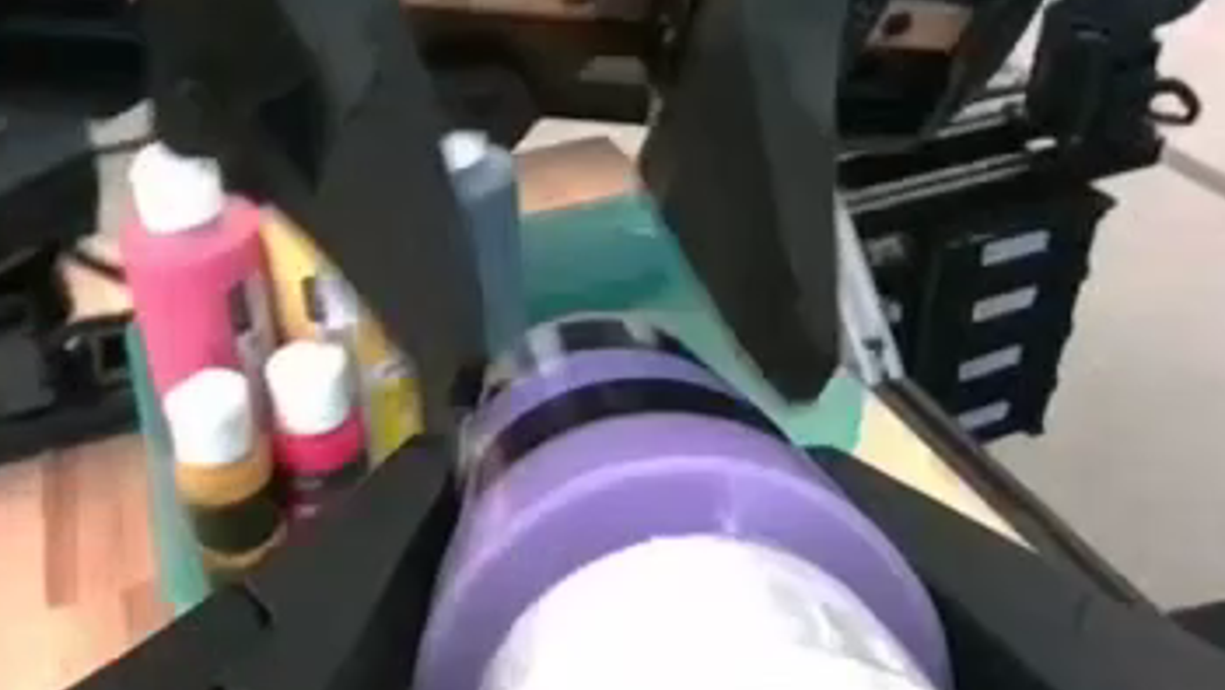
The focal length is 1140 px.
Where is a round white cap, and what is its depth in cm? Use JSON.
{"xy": [204, 404], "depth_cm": 37.4}
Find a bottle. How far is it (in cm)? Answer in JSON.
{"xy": [197, 274], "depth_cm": 38.5}
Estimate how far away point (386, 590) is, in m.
0.076
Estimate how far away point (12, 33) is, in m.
0.170
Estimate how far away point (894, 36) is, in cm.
20.2
